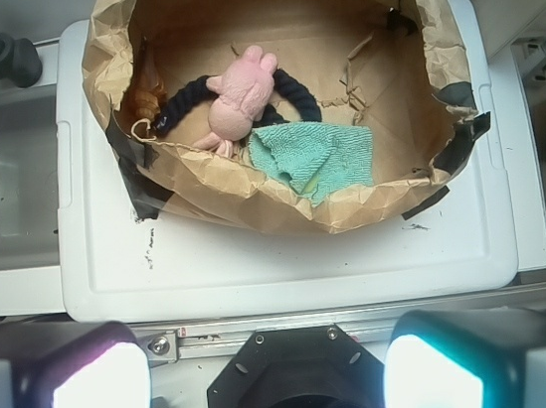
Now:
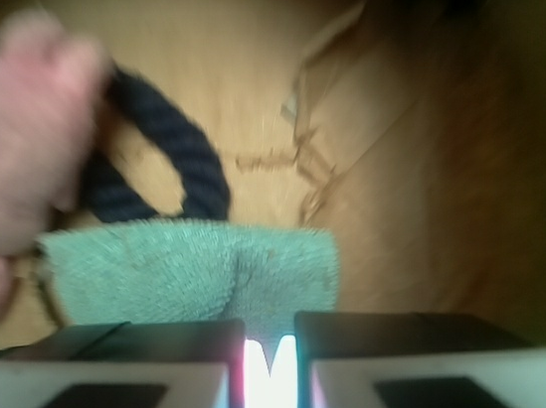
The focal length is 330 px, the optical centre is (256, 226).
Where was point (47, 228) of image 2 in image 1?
[251, 129]
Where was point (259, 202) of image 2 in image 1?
[333, 120]
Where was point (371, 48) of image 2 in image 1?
[377, 50]
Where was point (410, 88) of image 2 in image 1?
[397, 66]
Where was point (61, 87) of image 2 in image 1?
[267, 70]
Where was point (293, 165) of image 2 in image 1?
[347, 103]
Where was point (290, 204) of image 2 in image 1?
[347, 120]
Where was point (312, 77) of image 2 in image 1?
[353, 65]
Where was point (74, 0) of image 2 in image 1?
[243, 38]
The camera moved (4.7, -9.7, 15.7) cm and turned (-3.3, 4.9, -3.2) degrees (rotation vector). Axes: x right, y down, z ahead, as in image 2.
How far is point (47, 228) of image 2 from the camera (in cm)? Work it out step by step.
Same point in image 1: (251, 129)
Lens distortion: too large to triangulate
Depth by eye ≈ 10.5 cm
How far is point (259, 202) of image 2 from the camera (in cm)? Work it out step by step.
Same point in image 1: (333, 120)
Lens distortion: small
Corrected for the turn = (333, 120) rotated by (3.3, -4.9, 3.2) degrees = (311, 104)
Disparity in y = 104 - 202 = -98 px
Pixels from centre = 104 - 226 = -122 px
Depth = (focal length * move down - pixels from centre * move ahead) / disparity = (330 * (-9.7) - (-122) * 15.7) / (-98) = (-3201 - (-1915.4)) / (-98) = -1285.6 / (-98) = 13.1 cm
